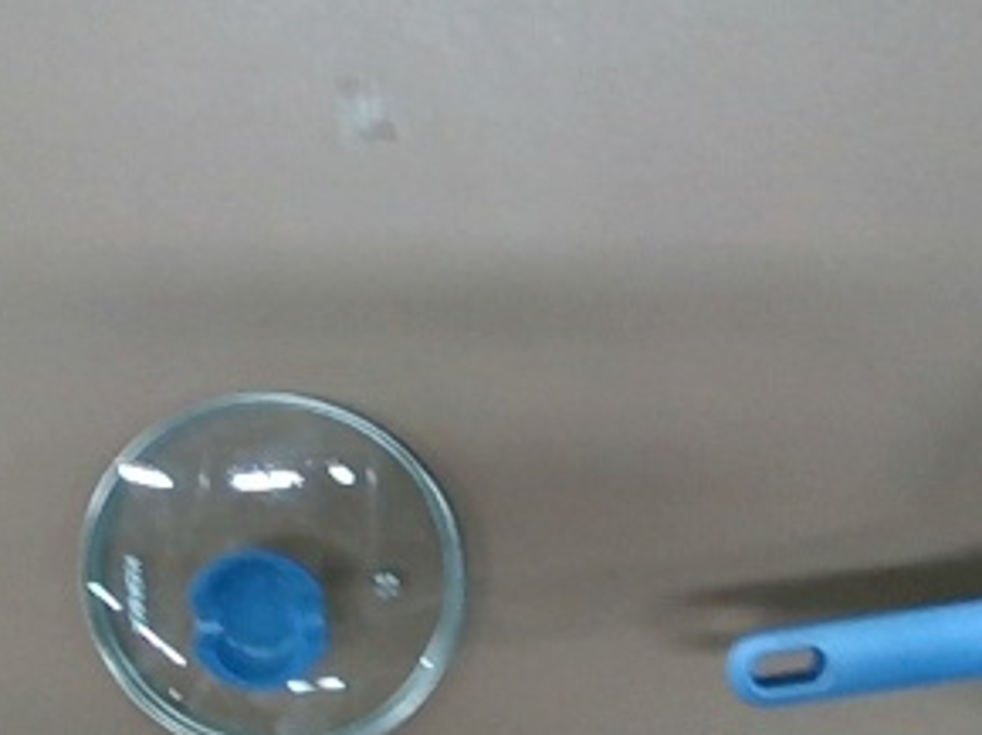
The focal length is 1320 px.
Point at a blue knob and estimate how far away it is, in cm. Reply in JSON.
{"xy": [255, 597], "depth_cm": 53.8}
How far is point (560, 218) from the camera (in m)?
0.561
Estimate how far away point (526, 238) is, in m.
0.563
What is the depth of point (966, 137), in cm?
54.6
